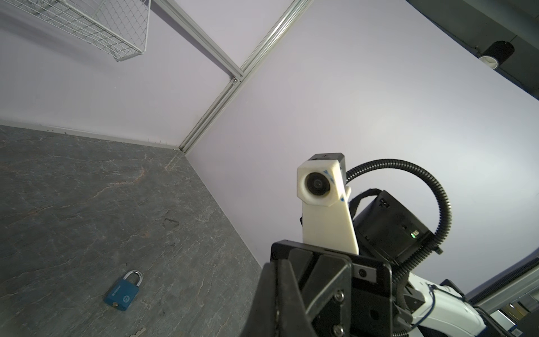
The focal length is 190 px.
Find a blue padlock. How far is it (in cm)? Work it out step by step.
Pixel: (118, 298)
Edges: (117, 283), (135, 295)
Size in pixels = √((135 − 117)² + (295 − 283)²) = 22 px
Real size ≈ 3.6 cm
Distance = focal length × real size / size in pixels = 190 × 3.6 / 22 = 31.1 cm
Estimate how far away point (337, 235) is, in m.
0.158
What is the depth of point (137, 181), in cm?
52.9
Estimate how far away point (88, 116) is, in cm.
51.0
